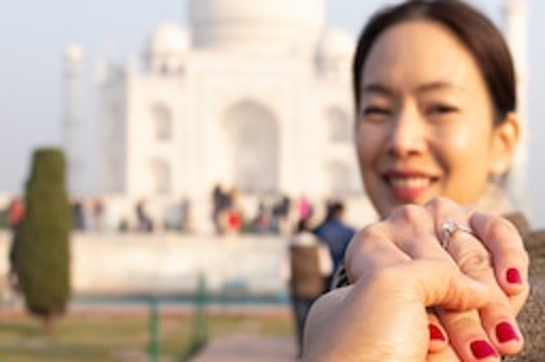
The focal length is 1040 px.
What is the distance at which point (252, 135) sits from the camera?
3844 cm

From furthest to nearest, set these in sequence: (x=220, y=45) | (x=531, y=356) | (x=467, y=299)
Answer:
(x=220, y=45) → (x=531, y=356) → (x=467, y=299)

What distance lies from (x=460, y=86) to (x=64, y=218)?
11.1 m

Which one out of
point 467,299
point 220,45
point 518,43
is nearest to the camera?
point 467,299

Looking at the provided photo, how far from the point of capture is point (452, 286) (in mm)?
858

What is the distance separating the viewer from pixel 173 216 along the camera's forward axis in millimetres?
33170

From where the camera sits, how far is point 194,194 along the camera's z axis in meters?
34.7

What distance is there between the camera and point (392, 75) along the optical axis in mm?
1558

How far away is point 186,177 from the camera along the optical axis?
3487 centimetres

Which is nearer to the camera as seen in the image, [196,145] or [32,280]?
[32,280]

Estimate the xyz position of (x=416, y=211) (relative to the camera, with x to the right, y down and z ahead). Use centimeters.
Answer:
(13, 3, 97)

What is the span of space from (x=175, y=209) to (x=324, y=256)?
24.0m

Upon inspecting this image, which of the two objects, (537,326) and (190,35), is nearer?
(537,326)

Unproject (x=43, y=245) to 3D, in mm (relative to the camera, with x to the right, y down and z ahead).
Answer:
(-2618, 745, 11848)

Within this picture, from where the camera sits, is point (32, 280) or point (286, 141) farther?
point (286, 141)

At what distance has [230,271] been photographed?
19820mm

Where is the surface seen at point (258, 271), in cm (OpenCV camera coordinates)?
(-27, 175, 1993)

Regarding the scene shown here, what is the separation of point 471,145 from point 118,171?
36.2 meters

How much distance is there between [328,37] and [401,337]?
37468 mm

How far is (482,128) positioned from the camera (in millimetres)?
1586

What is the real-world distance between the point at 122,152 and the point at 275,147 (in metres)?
5.54

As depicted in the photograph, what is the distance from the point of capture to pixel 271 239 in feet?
66.8

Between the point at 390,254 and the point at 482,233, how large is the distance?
131 mm
